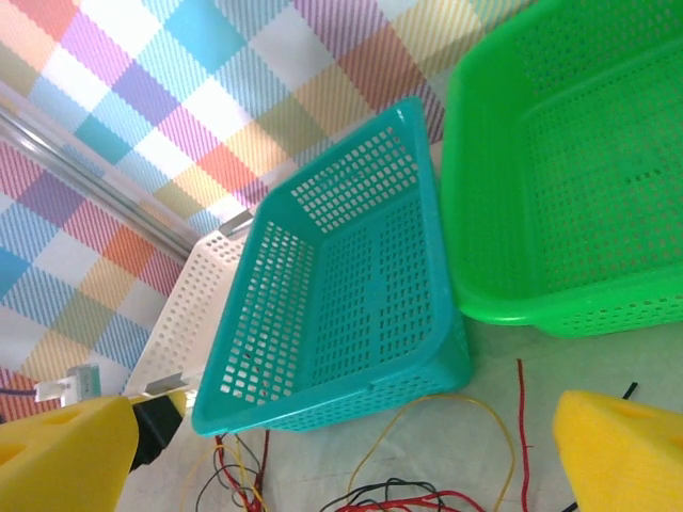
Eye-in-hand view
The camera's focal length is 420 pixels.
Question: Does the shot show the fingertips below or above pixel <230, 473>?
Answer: above

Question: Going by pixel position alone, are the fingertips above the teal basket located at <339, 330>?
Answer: no

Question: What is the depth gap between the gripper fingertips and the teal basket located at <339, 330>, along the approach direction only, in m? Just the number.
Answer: 0.321

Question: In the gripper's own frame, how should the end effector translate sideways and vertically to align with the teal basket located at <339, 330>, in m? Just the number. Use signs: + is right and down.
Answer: 0.001, 0.210

